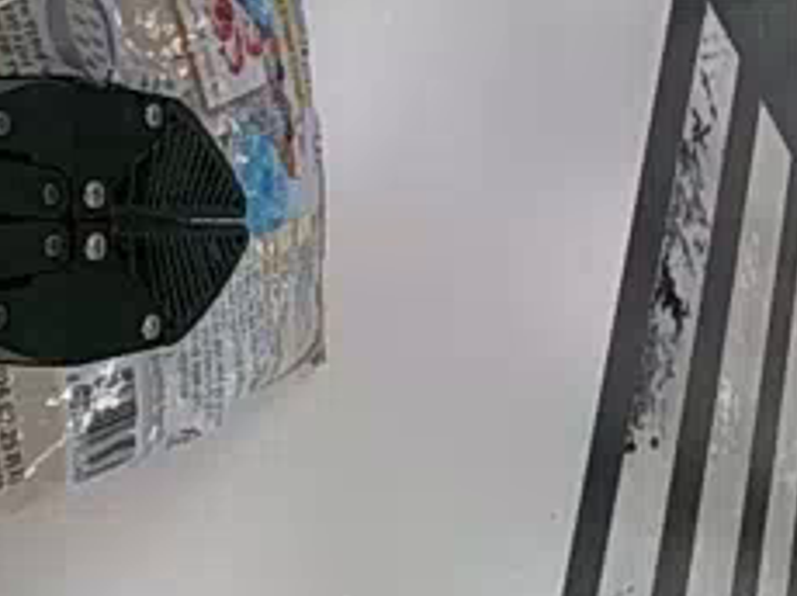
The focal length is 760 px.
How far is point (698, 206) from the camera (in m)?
2.728
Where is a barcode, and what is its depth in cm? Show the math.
Location: (102, 400)
Edge pixels: (78, 425), (137, 422)
Apparent span = √((137 − 78)² + (425 − 422)²) = 59 px
Physical span ≈ 1.5 cm
Distance = focal length × physical span ÷ apparent span = 760 × 1.5 ÷ 59 = 19.3 cm
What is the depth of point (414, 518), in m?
0.390
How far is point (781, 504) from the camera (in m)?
3.694
